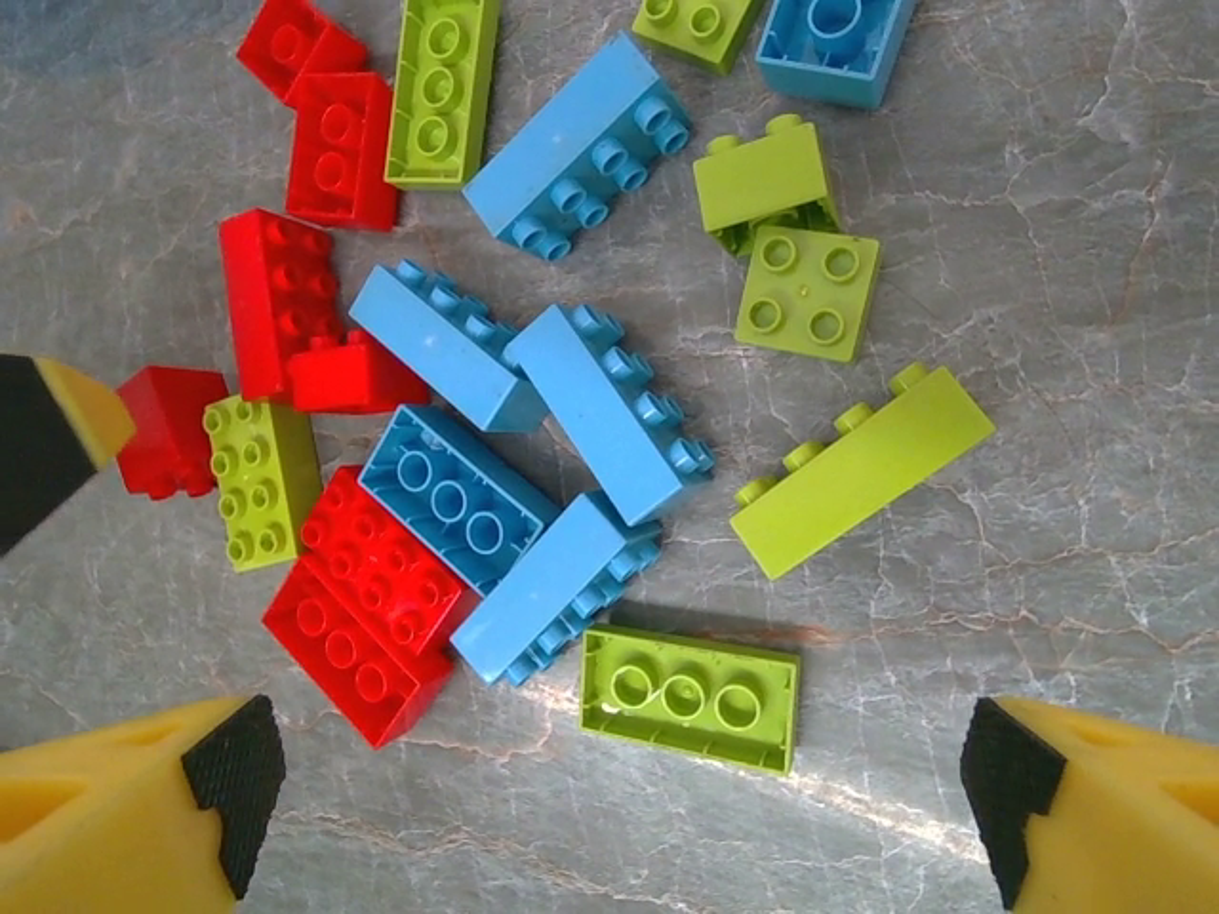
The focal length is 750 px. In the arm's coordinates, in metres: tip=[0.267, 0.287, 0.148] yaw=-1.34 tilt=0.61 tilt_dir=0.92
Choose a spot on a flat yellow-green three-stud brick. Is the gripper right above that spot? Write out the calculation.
Flat yellow-green three-stud brick: pixel (690, 699)
Going straight down, the gripper lands at: (806, 575)
Offset right in the picture ≈ -0.031 m
Offset up in the picture ≈ -0.037 m
Picture right, in the arm's axes = (cos(yaw), sin(yaw)) = (cos(-1.34), sin(-1.34)) = (0.229, -0.973)
Picture up, in the arm's axes = (-sin(yaw), cos(yaw)) = (0.973, 0.229)
Move = offset right × picture right + offset up × picture up = -0.031 × (0.229, -0.973) + (-0.037) × (0.973, 0.229) = (-0.043, 0.022) m
New position = tip + move = (0.267, 0.287) + (-0.043, 0.022) = (0.224, 0.309) m
Distance to move = √((-0.043)² + 0.022²) = 0.048 m
Lined up (within 0.02 m)? 0.048 ≥ 0.02, so no
